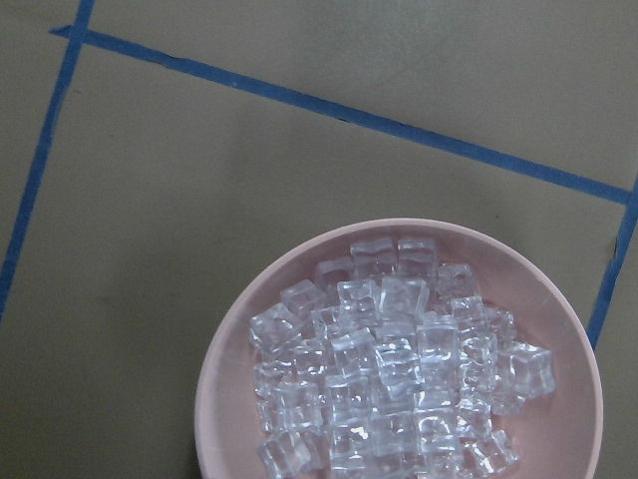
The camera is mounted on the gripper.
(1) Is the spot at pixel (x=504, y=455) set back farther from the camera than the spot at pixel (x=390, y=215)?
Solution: Nope.
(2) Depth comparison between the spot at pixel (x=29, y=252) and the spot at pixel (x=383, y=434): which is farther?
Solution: The spot at pixel (x=29, y=252).
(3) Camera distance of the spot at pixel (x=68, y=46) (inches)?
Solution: 12.5 inches.
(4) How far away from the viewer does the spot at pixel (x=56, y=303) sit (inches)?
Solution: 12.7 inches.
